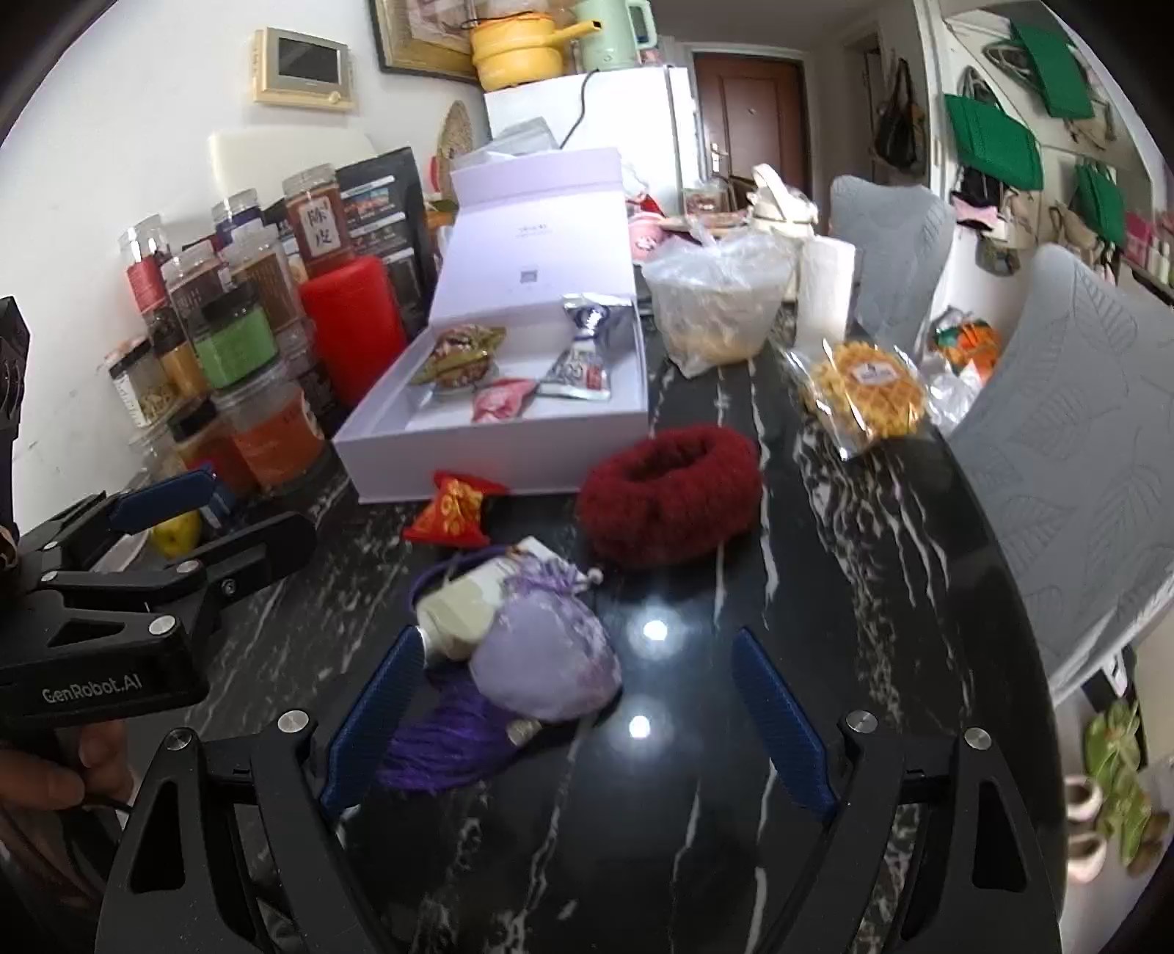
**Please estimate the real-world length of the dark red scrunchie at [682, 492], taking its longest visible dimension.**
0.101 m

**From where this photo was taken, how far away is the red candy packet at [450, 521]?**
0.261 m

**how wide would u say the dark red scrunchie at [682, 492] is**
0.072 m

